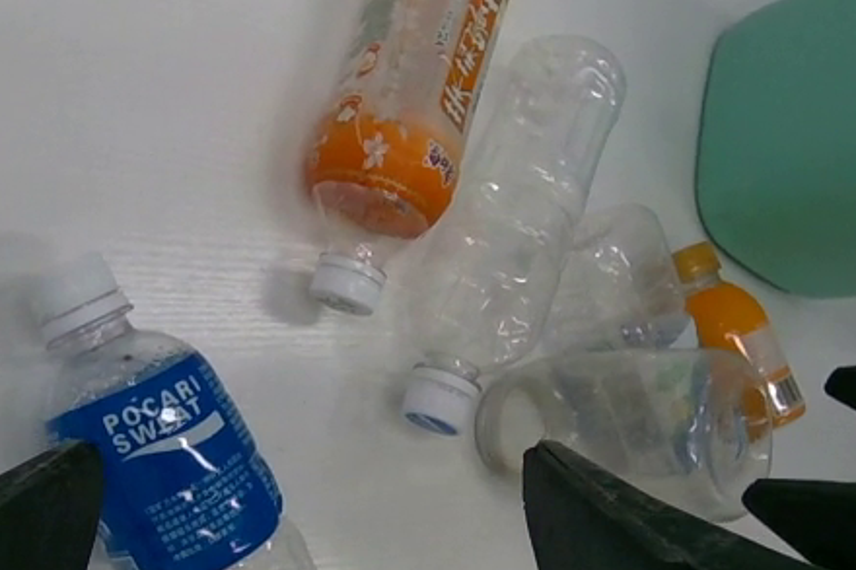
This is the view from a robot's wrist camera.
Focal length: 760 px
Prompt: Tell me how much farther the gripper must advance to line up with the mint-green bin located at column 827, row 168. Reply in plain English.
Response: Something like 28.8 cm.

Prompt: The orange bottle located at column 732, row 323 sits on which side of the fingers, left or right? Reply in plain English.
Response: For the orange bottle located at column 732, row 323, it's right.

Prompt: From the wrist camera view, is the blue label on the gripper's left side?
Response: yes

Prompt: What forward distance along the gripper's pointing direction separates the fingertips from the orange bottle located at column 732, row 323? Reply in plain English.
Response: 21.9 cm from the fingertips.

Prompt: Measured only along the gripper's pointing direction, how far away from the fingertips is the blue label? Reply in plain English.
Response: Estimated 4.1 cm.

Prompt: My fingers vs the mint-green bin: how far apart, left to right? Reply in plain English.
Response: Maybe 29.4 cm to the right.

